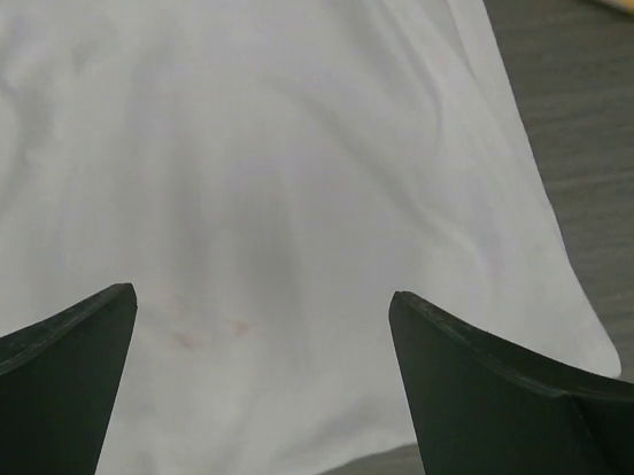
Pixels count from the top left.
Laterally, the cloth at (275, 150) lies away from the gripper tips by 0.6 cm right.
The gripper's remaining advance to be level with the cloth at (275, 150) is 14.6 cm.
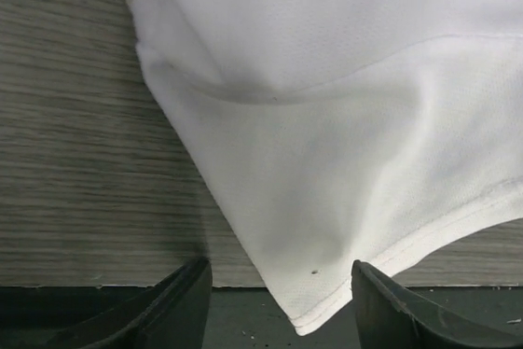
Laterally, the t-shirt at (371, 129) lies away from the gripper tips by 3.4 cm right.
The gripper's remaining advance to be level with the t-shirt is 2.9 cm.
